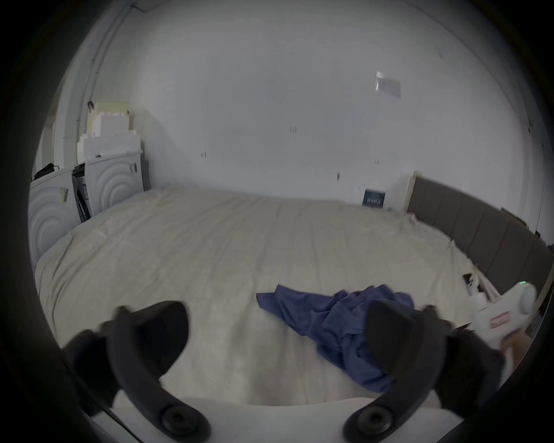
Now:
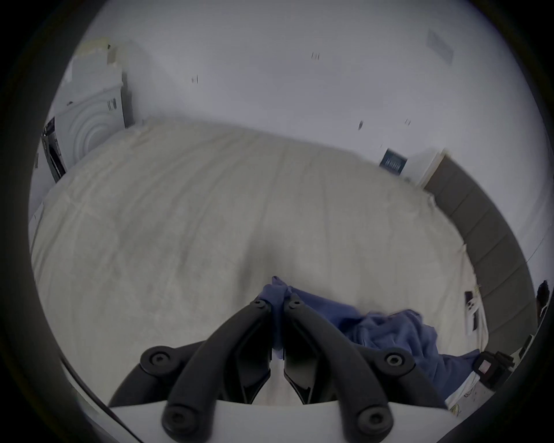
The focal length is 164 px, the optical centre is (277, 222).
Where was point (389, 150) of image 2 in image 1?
[367, 190]
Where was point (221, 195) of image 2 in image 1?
[236, 236]
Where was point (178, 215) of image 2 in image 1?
[207, 248]
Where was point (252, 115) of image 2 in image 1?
[251, 182]
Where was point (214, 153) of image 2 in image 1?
[226, 211]
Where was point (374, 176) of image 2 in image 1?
[355, 213]
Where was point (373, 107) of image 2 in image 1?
[344, 158]
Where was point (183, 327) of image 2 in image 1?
[213, 309]
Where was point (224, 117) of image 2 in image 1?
[229, 185]
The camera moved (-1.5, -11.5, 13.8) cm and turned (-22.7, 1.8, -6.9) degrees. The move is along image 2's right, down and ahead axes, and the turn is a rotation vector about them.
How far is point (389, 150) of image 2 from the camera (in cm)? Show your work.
Match in image 1: (367, 190)
Lens distortion: too large to triangulate
Estimated depth ≈ 77.9 cm
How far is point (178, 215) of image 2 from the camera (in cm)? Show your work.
Match in image 1: (207, 248)
Lens distortion: too large to triangulate
Estimated depth ≈ 30.1 cm
